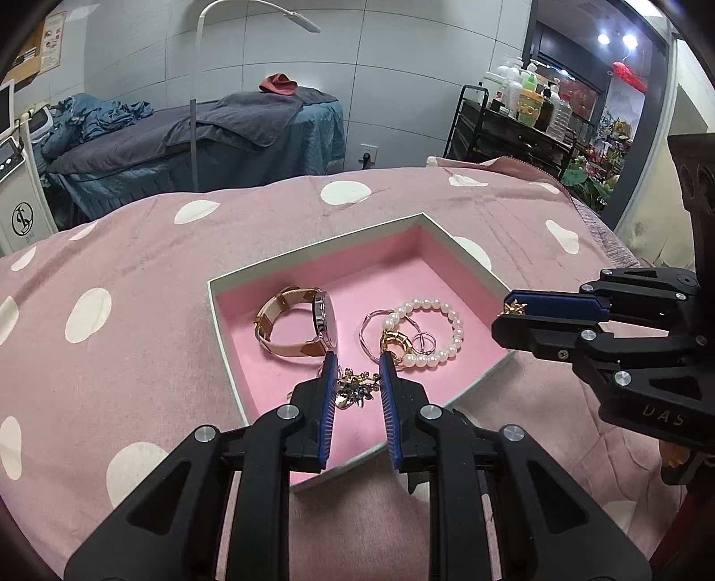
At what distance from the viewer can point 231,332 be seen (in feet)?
0.662

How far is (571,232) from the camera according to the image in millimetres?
326

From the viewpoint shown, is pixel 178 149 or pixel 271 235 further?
pixel 178 149

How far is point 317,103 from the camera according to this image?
76.9cm

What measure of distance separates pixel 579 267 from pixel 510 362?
20.3 centimetres

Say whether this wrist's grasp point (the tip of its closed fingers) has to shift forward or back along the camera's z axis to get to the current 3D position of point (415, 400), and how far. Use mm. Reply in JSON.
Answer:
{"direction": "back", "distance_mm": 41}

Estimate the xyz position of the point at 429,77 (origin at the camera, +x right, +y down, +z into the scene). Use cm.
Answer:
(32.5, -94.6, 93.0)

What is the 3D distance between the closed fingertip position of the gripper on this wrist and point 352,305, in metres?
0.103

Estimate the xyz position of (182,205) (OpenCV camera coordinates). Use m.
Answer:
(-0.240, -0.114, 0.311)

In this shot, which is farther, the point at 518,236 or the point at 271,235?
the point at 518,236

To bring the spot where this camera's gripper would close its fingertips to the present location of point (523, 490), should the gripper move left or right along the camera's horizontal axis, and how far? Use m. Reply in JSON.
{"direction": "right", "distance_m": 0.040}

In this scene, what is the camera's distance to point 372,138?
119.8cm

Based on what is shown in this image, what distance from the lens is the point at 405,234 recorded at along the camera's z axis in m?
0.253

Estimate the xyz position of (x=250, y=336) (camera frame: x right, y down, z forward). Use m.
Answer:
(-0.084, 0.038, 0.202)

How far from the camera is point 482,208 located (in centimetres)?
34.2

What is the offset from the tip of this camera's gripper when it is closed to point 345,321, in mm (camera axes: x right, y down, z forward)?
(-9, -9, 90)

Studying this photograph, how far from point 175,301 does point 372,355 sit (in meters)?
0.178

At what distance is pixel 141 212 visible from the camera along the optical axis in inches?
11.32

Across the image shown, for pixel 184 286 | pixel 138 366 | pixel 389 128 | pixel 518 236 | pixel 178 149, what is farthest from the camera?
pixel 389 128

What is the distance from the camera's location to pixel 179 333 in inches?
7.38

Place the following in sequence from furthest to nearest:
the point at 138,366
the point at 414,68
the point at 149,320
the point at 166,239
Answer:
the point at 414,68 → the point at 166,239 → the point at 149,320 → the point at 138,366

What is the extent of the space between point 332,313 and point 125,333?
189 mm

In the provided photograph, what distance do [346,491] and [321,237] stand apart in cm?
23.3

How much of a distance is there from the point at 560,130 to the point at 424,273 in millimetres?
864

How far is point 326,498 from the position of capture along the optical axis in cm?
12.8

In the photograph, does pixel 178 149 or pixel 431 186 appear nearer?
pixel 431 186

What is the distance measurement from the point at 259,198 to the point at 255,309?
0.182m
